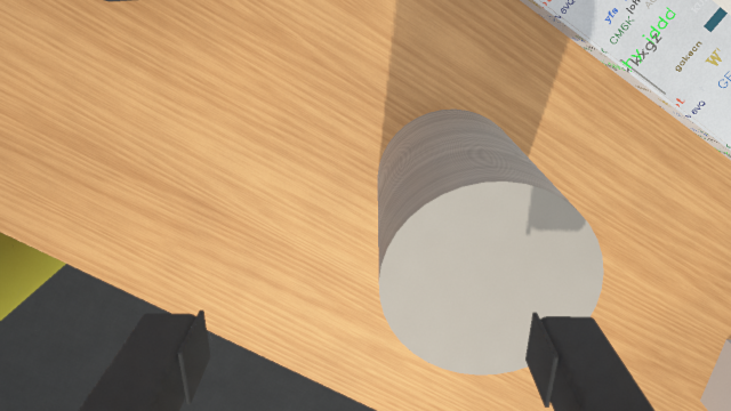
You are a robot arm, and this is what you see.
- to reach the cylinder the gripper should move how much each direction in its frame
- right 0.028 meters, then up 0.012 meters, then forward 0.023 meters
- Project the fingertip-to-point (x=688, y=351) vector onto the approach axis: how long is it?
- roughly 0.107 meters
- Please tell me how far I should go up or down in the gripper's own frame to center on point (x=61, y=57).
- up 0.048 meters
- What is the two-direction offset between the gripper axis and point (x=688, y=351)?
- right 0.157 meters, then down 0.091 meters
- Would you say point (x=176, y=283) is left or right of the gripper?
- left
- how far sideways is point (x=61, y=57) from the tool tip
- left 0.122 meters
- How far past the fingertips, in the pointing direction, is point (x=61, y=57)?
- roughly 0.112 meters
